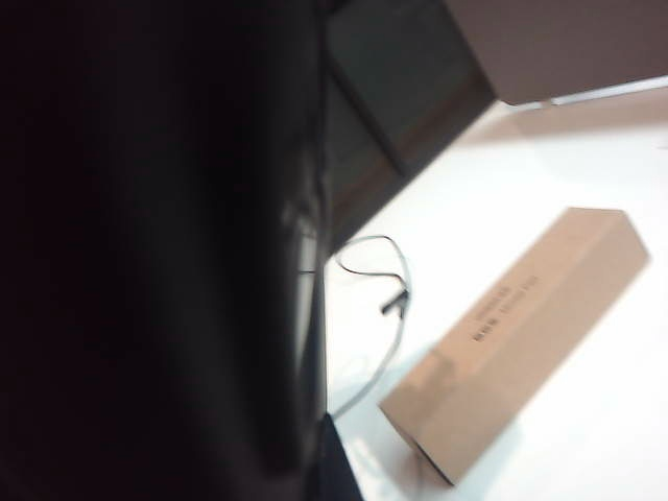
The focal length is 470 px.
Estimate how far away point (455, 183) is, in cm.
90.2
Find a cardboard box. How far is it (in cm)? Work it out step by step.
Location: (457, 399)
Opposite edges: (414, 448), (624, 213)
Size in the image = √((624 - 414)² + (448 - 213)²) = 315 px
Real size ≈ 28.7 cm
Distance = focal length · real size / size in the image = 470 · 28.7 / 315 = 42.8 cm
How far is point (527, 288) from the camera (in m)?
0.442
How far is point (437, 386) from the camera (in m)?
0.415
